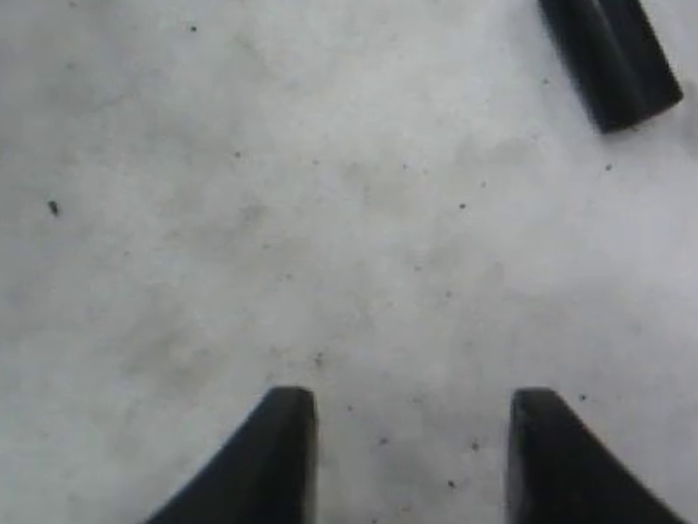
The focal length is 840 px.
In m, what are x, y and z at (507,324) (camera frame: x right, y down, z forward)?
(0.033, 0.013, 0.177)

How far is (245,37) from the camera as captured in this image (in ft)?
0.55

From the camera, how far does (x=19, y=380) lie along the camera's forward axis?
0.560 ft

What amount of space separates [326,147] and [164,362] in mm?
54

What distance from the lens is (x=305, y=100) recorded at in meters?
0.17

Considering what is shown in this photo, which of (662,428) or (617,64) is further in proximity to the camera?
(662,428)

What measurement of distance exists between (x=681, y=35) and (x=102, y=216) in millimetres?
126

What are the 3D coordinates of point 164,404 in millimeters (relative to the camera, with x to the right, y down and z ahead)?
(-36, 28, 173)

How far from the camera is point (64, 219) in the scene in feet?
0.56

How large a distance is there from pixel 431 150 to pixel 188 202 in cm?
5.0

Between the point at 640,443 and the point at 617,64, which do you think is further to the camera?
the point at 640,443

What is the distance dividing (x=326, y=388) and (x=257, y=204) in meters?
0.04

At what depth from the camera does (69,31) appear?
16.7 centimetres

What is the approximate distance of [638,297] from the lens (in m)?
0.18

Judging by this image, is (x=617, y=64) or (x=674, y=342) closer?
(x=617, y=64)

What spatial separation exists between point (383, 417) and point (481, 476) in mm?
25

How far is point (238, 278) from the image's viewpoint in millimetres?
172

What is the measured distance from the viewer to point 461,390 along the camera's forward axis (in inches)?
6.98

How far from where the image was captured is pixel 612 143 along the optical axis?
175 millimetres

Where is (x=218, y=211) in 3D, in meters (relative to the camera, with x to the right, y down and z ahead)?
(-0.026, -0.010, 0.171)

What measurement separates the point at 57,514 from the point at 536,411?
0.11 m
